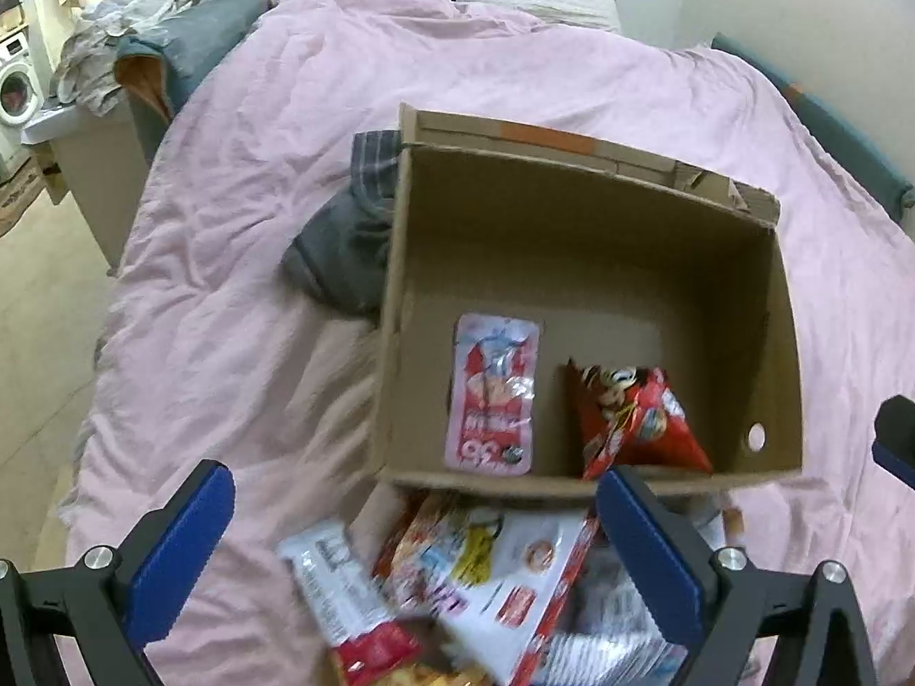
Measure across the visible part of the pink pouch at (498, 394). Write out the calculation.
Real span ≈ 5.7 cm
Edges: (451, 390), (533, 397)
Apparent span = √((533 - 451)² + (397 - 390)²) = 82 px
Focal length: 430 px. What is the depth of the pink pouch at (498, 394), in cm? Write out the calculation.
Distance = focal length × real span / apparent span = 430 × 5.7 / 82 = 29.9 cm
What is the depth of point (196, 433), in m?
0.267
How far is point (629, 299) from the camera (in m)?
0.311
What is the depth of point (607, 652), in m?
0.156
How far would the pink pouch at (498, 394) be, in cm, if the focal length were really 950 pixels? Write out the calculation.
Distance = focal length × real span / apparent span = 950 × 5.7 / 82 = 66.0 cm
